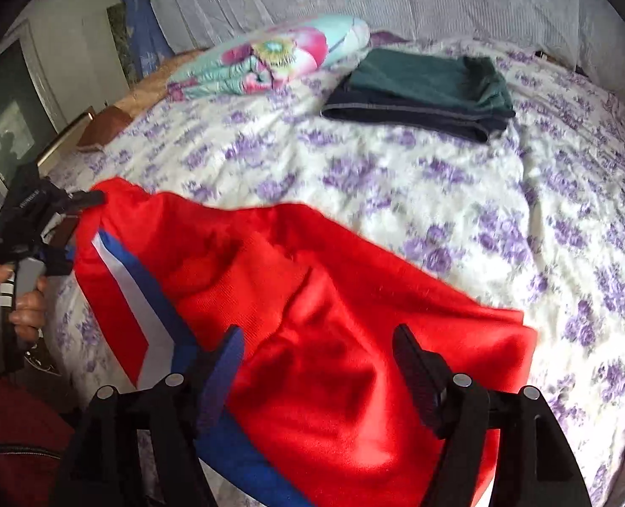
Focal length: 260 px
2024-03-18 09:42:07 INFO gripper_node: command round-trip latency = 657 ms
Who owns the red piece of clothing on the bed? Can't tell from the photo.
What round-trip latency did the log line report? The log reported a round-trip latency of 657 ms.
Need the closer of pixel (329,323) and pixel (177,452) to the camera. pixel (177,452)
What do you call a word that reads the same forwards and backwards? A palindrome
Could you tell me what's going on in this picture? Black grippers are around a red garment with blue and white stripes on a bed with a purple-flowered sheet, with more folded fabric further back.
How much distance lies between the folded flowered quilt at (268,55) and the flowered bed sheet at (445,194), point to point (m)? 0.396 m
